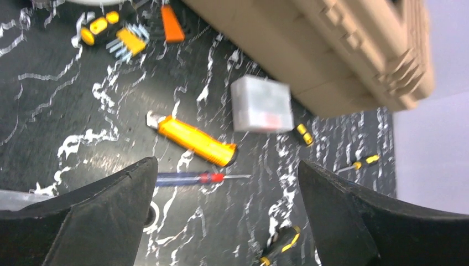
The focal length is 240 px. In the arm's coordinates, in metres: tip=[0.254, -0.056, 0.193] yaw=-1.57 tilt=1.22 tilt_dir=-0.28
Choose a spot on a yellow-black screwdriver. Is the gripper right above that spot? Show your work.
Yellow-black screwdriver: at (288, 233)
Where the gripper would land: (137, 179)
Offset right in the image ≈ 0.255 m
Offset up in the image ≈ -0.081 m
Image right, in the arm's axes = (cos(yaw), sin(yaw)) = (cos(-1.57), sin(-1.57)) = (0.001, -1.000)
Image up, in the arm's axes = (-sin(yaw), cos(yaw)) = (1.000, 0.001)
Move = offset right × image right + offset up × image up = 0.255 × (0.001, -1.000) + (-0.081) × (1.000, 0.001) = (-0.081, -0.255) m
Target = tip + move = (0.254, -0.056) + (-0.081, -0.255) = (0.173, -0.311) m
Distance to move = √((-0.081)² + (-0.255)²) = 0.268 m
Lined up (within 0.02 m)? 0.268 ≥ 0.02, so no
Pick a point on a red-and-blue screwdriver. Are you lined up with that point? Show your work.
Red-and-blue screwdriver: at (168, 179)
Where the gripper would land: (137, 179)
Offset right in the image ≈ 0.034 m
Offset up in the image ≈ 0.000 m
Image right, in the arm's axes = (cos(yaw), sin(yaw)) = (cos(-1.57), sin(-1.57)) = (0.001, -1.000)
Image up, in the arm's axes = (-sin(yaw), cos(yaw)) = (1.000, 0.001)
Move = offset right × image right + offset up × image up = 0.034 × (0.001, -1.000) + 0.000 × (1.000, 0.001) = (0.000, -0.034) m
Target = tip + move = (0.254, -0.056) + (0.000, -0.034) = (0.254, -0.090) m
Distance to move = √(0.000² + (-0.034)²) = 0.034 m
Lined up (within 0.02 m)? 0.034 ≥ 0.02, so no
